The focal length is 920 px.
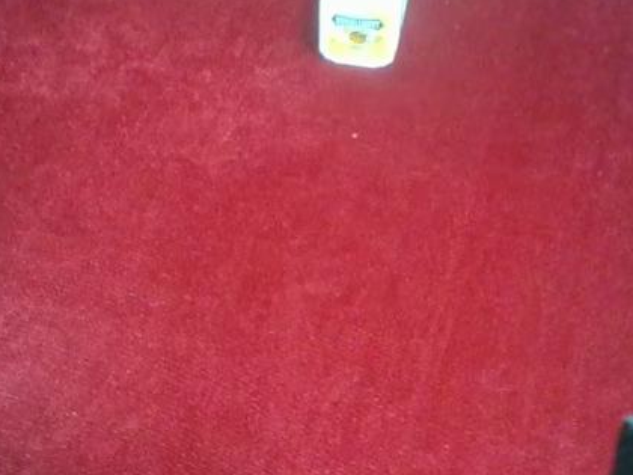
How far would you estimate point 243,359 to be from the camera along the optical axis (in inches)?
16.12

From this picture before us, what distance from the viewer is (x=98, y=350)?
0.414m

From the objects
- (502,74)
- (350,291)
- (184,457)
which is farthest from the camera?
(502,74)

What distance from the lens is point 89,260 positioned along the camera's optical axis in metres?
0.444

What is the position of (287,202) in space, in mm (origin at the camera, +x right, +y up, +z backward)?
(-15, 17, -464)

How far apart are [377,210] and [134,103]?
0.496ft

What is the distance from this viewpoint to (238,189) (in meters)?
0.470

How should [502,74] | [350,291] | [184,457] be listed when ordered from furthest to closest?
1. [502,74]
2. [350,291]
3. [184,457]

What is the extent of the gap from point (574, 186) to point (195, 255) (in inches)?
7.48

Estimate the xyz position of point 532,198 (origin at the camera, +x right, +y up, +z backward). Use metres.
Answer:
(0.106, 0.019, -0.462)

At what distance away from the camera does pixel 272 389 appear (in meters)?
0.400

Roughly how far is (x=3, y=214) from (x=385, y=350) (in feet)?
0.669

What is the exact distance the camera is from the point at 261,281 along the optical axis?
43.5 centimetres

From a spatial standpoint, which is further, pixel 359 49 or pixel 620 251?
pixel 359 49

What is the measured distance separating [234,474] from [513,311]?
0.146 m

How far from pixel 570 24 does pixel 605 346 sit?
8.42 inches

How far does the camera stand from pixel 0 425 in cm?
39.2

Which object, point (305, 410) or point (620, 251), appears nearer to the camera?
point (305, 410)

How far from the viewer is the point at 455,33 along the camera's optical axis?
53.9 centimetres

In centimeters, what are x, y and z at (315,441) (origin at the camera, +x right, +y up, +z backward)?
(0.0, -8.6, -38.5)

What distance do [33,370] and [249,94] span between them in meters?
0.194

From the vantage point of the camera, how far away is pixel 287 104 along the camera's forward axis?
1.662ft
